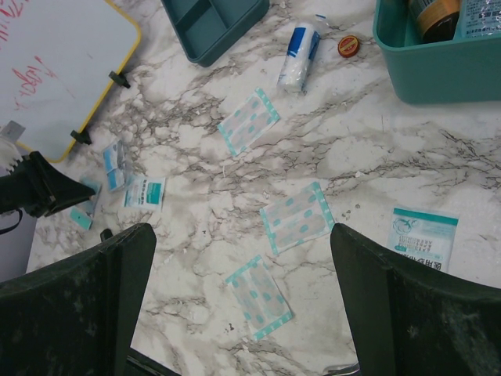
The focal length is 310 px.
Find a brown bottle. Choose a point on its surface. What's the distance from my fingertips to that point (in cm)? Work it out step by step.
Where the fingertips would meet: pixel (240, 230), depth ~ 14.9 cm
Brown bottle: pixel (435, 17), depth ~ 29.6 cm
Ahead = object depth - fingertip depth = 29.6 - 14.9 = 14.7 cm
Right of the fingertips ~ 18.5 cm
Down from the fingertips ~ -18.8 cm
Distance = sqrt(ahead**2 + right**2 + down**2) = sqrt(14.7**2 + 18.5**2 + (-18.8)**2) = 30.2 cm
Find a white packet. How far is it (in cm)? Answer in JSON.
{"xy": [421, 235], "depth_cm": 31.4}
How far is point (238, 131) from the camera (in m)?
0.45
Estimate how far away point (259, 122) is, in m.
0.44
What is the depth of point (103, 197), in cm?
60.3
